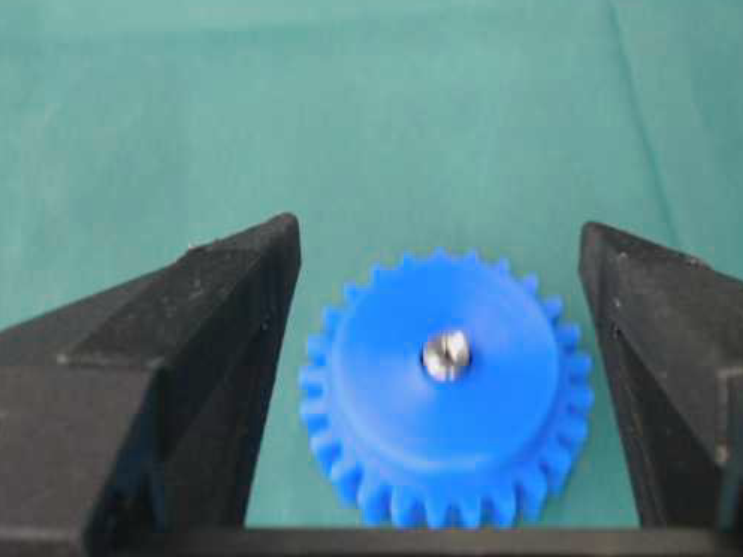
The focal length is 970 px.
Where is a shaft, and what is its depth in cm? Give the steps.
Location: (447, 353)
Endpoints: (422, 365), (470, 349)
Size in pixels = √((470 − 422)² + (365 − 349)²) = 51 px
Physical size ≈ 1.3 cm
Depth = focal length × physical size ÷ size in pixels = 970 × 1.3 ÷ 51 = 24.7 cm
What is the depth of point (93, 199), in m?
0.327
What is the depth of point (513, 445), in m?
0.240
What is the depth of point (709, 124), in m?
0.342
